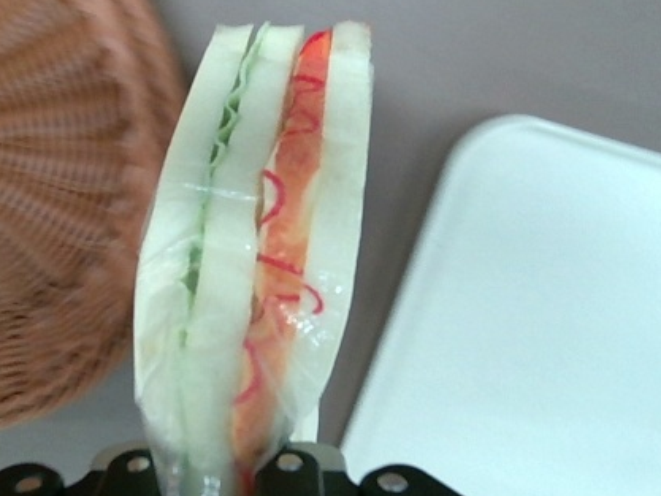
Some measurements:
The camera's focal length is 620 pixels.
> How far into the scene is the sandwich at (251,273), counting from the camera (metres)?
Looks like 0.129 metres.
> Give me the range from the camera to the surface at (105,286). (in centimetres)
That's 30.2 centimetres.
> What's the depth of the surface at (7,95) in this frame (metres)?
It's 0.276 metres away.
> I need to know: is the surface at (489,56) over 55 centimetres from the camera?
no
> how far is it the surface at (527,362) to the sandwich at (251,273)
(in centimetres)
About 27.2 centimetres, straight-line.
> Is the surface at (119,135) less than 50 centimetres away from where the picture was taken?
yes
